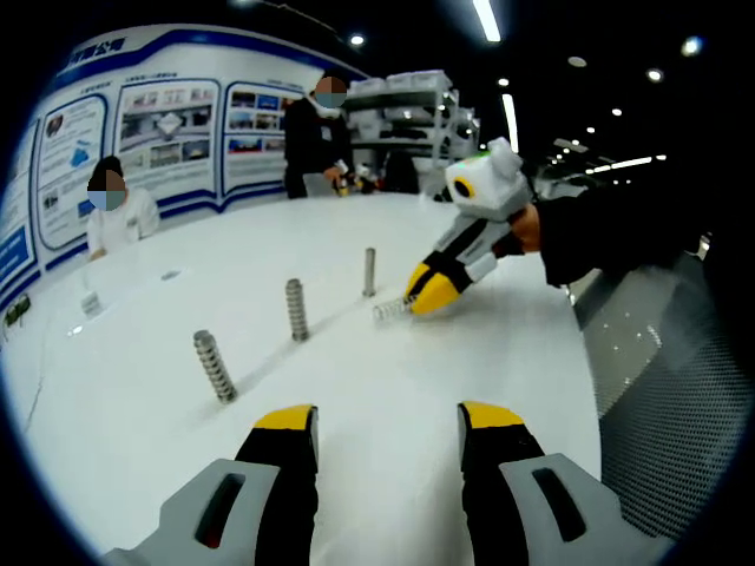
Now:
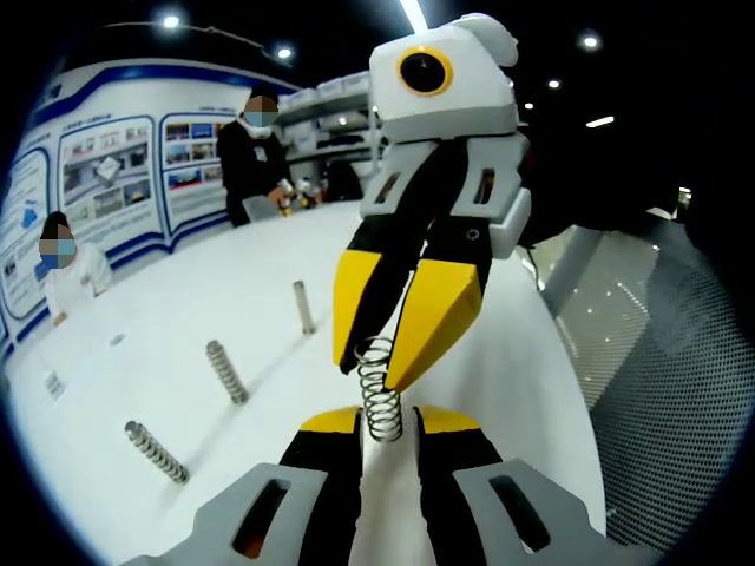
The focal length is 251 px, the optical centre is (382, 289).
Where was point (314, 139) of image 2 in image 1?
[377, 128]
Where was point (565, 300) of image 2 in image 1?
[593, 316]
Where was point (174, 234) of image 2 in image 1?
[227, 195]
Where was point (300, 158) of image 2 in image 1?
[362, 144]
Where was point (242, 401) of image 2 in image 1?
[302, 339]
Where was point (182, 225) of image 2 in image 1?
[236, 189]
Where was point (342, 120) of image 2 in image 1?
[407, 114]
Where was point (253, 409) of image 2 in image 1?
[312, 347]
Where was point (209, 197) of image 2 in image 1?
[267, 166]
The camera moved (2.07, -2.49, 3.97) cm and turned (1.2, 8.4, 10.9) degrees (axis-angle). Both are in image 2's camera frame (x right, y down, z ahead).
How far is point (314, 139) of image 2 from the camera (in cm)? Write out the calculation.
In image 1: (377, 128)
Lens distortion: too large to triangulate
Depth by eye: about 224.5 cm
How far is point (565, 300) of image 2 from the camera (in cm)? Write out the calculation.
In image 1: (593, 316)
Lens distortion: too large to triangulate
Depth by eye: about 27.7 cm
